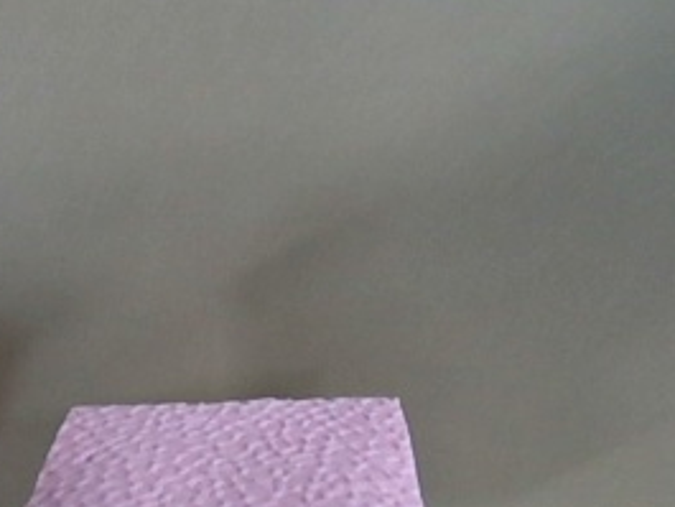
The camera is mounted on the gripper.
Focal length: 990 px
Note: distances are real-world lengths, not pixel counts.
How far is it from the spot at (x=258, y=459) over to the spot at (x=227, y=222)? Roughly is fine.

Around 9cm, point to point.

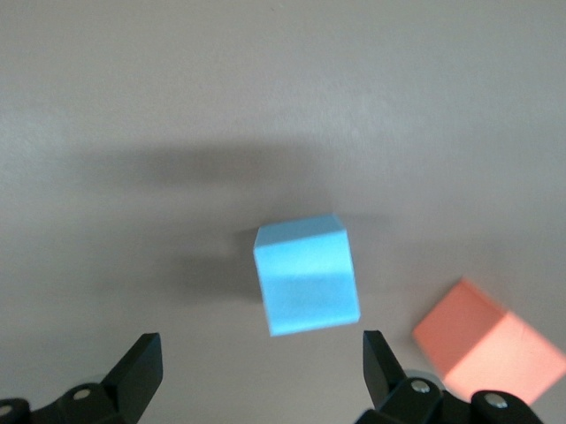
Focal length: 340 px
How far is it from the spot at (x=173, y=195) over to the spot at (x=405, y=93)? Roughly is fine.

Around 19cm, point to point.

